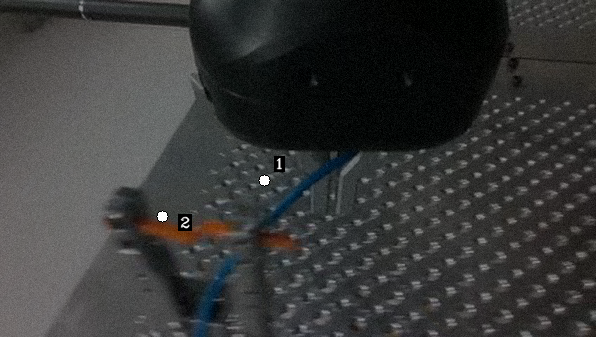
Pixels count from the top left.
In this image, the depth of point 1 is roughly thirty-one centimetres.
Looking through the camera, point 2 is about thirty centimetres away.
